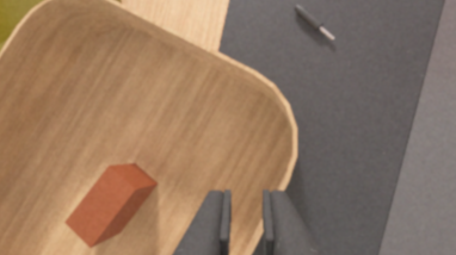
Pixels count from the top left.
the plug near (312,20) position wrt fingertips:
6.4 centimeters right, 2.4 centimeters up and 22.2 centimeters forward
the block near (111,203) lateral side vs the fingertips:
left
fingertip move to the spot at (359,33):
11.1 centimeters right, 1.2 centimeters up and 21.9 centimeters forward
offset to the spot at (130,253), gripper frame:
10.8 centimeters left, 17.4 centimeters down and 12.7 centimeters forward
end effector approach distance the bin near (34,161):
18.4 centimeters
